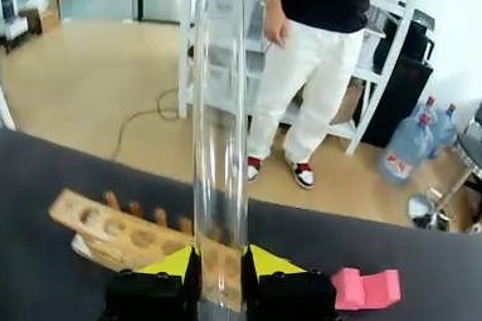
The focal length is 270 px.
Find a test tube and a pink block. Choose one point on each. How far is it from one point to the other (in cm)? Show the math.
Test tube: at (218, 69), depth ≈ 10.4 cm
Pink block: at (384, 292), depth ≈ 24.7 cm
Gap across the image ≈ 27.8 cm
Depth gap = 24.7 - 10.4 = 14.3 cm
Straight-line distance = √(gap across the image² + depth gap²) = √(27.8² + 14.3²) = 31.3 cm
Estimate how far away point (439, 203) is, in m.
1.204
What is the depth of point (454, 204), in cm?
137.6
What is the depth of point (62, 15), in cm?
317.5
